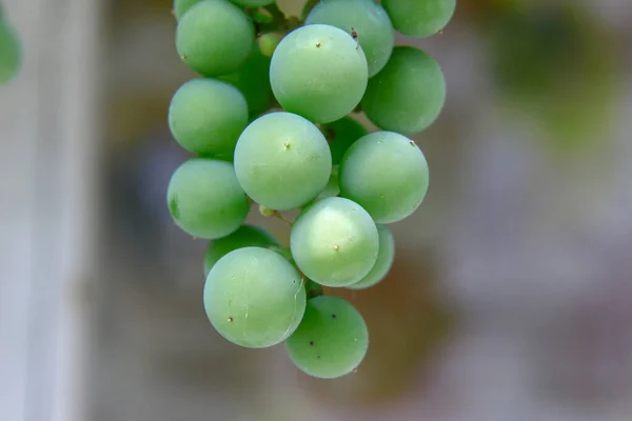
- From point column 271, row 126, how far is point column 201, row 27 in centimetres? Round it.
- 3 centimetres
- The green grape at column 254, row 297 — depth in centimetres? Round it.
- 12 centimetres
- Distance of point column 201, row 27 from the lens in centimetres? Round it.
- 14 centimetres
- Estimate depth: point column 214, row 115. I need it in centimetres. Round it.
- 14 centimetres
- How far from the camera would you say point column 408, row 11 is in centimetres? Round it.
- 14 centimetres
- Need depth of point column 271, row 126 from the camera. I need it in centimetres. Round it.
- 12 centimetres
- Give the 3D distance separating point column 408, row 11 and the green grape at column 254, row 297. I need it in centimetres. Round it.
- 5 centimetres
